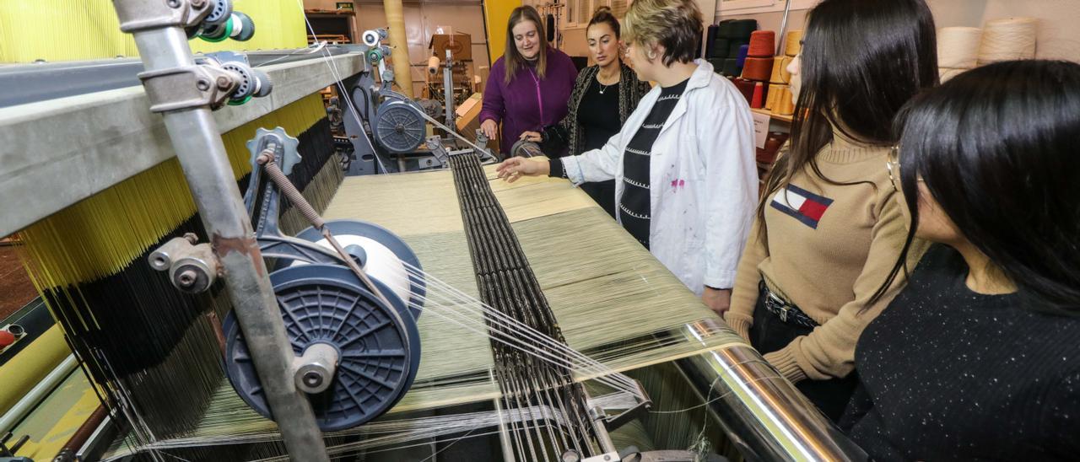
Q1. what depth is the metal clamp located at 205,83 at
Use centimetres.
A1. Estimated at 60 centimetres.

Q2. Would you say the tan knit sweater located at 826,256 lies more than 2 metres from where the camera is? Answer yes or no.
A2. no

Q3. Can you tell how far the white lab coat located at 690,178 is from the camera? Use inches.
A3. 72 inches, roughly.

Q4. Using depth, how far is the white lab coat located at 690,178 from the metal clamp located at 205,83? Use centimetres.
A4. That's roughly 146 centimetres.

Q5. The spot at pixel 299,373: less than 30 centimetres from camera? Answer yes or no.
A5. no

